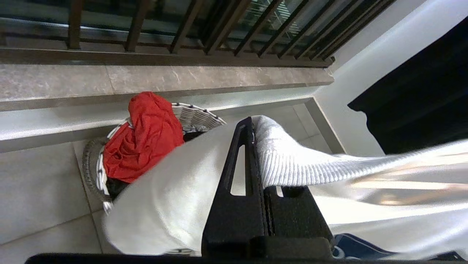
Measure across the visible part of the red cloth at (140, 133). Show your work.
True size ≈ 19.2 cm
Edges: (103, 163), (171, 109)
Size in the image = sqrt((171 - 103)^2 + (163 - 109)^2) = 87 px
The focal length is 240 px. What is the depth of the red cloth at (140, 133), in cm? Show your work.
Depth = focal length * true size / size in the image = 240 * 19.2 / 87 = 53.0 cm
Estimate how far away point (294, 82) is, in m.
1.140
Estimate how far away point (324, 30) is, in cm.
102.1
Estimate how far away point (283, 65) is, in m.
1.090
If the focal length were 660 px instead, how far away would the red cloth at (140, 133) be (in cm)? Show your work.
Depth = focal length * true size / size in the image = 660 * 19.2 / 87 = 145.7 cm
